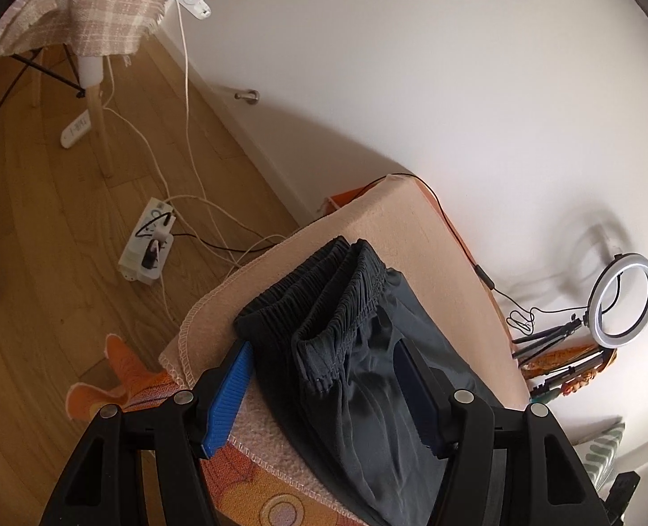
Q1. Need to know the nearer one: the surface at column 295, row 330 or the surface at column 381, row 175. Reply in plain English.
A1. It looks like the surface at column 295, row 330 is nearer.

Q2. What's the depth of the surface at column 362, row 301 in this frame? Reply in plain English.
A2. Estimated at 14.8 cm.

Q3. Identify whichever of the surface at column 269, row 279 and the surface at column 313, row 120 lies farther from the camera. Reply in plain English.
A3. The more distant is the surface at column 313, row 120.

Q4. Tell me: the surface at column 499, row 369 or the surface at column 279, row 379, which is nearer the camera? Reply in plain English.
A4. The surface at column 279, row 379.

